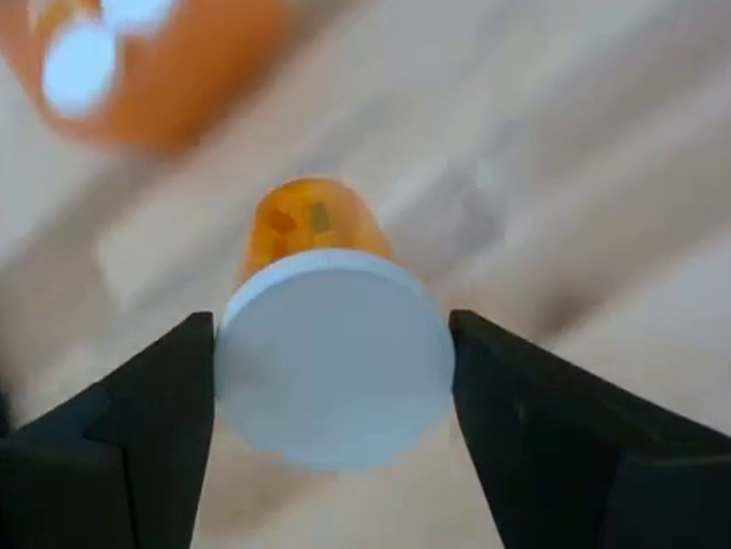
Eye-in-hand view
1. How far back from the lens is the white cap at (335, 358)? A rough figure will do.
approximately 0.10 m
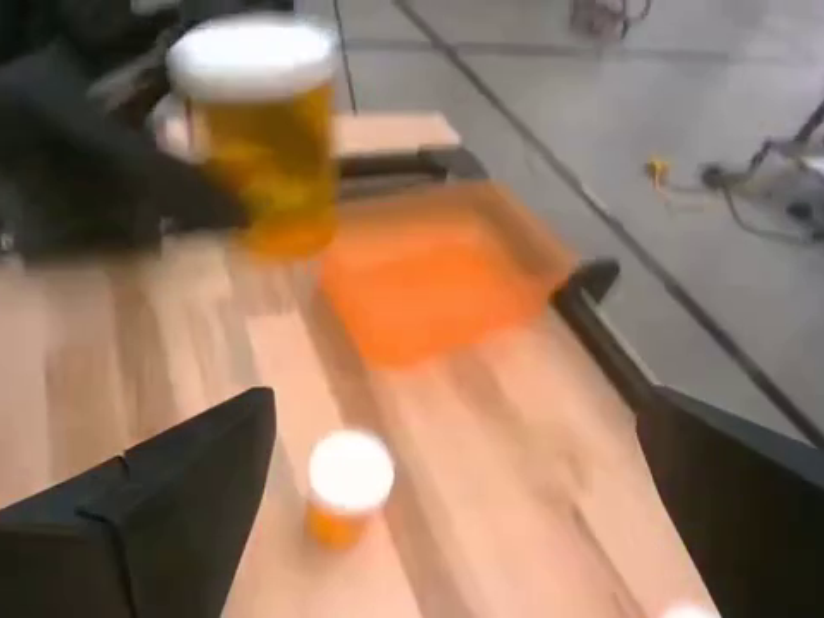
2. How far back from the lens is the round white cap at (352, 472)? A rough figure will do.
approximately 0.29 m
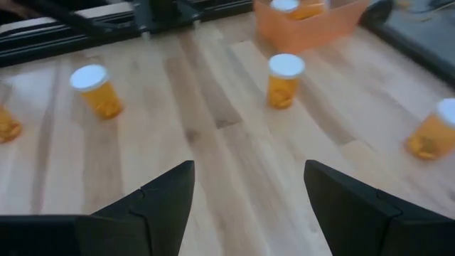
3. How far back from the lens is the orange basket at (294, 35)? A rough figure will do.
approximately 0.39 m
